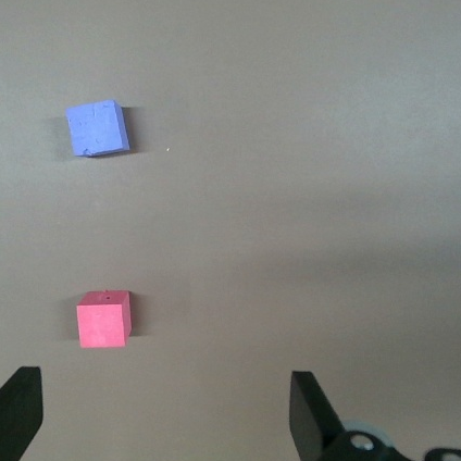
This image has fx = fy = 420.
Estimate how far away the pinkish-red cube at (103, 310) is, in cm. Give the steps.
Physical span ≈ 7.8 cm
Edge pixels: (103, 290), (103, 347)
Apparent span = 347 - 290 = 57 px
Distance = focal length × physical span / apparent span = 420 × 7.8 / 57 = 57.5 cm
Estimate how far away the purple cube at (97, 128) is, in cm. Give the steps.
Physical span ≈ 6.2 cm
Edge pixels: (92, 103), (102, 154)
Apparent span = √((102 - 92)² + (154 - 103)²) = 52 px
Distance = focal length × physical span / apparent span = 420 × 6.2 / 52 = 50.1 cm
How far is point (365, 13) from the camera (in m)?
0.541
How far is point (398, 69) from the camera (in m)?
0.552
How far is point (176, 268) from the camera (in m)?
0.598
